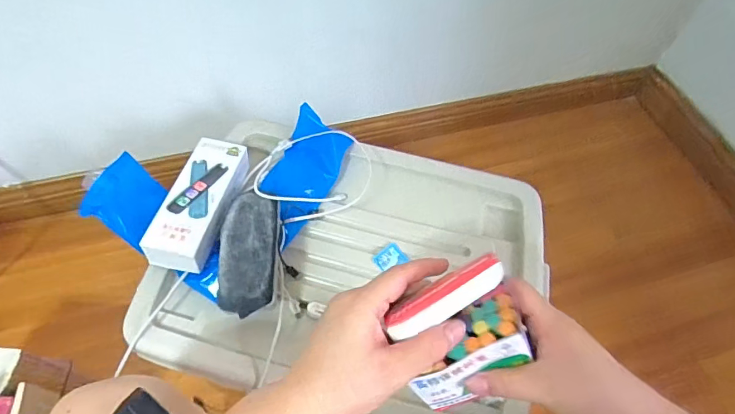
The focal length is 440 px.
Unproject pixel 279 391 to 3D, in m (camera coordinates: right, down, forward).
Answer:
(-0.055, 0.115, 0.273)

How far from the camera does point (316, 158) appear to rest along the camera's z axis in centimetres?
63.9

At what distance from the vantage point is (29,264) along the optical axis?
834 mm

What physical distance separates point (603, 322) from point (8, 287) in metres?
1.338

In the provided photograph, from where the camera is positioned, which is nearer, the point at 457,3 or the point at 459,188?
the point at 459,188

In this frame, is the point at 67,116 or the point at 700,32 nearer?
the point at 67,116

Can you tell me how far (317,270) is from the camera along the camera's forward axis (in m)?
0.564

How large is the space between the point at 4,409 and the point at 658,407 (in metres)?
0.659

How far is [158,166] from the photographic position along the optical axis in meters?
0.714

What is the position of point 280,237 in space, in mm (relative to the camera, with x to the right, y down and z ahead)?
(-109, 39, 551)

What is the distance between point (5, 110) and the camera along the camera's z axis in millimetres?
798

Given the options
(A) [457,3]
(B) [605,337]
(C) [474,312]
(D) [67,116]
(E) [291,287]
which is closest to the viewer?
(C) [474,312]

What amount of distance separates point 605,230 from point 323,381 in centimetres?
111.1

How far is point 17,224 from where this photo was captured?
834 millimetres

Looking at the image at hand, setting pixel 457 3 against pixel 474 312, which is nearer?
pixel 474 312

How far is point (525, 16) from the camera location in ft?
4.394

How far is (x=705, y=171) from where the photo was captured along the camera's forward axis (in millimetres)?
1034

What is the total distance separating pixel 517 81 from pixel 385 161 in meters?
1.028

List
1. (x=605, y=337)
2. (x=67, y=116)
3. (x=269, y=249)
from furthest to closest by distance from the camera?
(x=605, y=337) → (x=67, y=116) → (x=269, y=249)

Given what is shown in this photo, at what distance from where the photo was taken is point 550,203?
1.267 meters

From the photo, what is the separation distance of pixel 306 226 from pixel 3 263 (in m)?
0.641

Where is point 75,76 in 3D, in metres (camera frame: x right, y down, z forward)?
(-0.558, -0.250, 0.841)

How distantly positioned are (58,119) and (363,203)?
64.7 cm
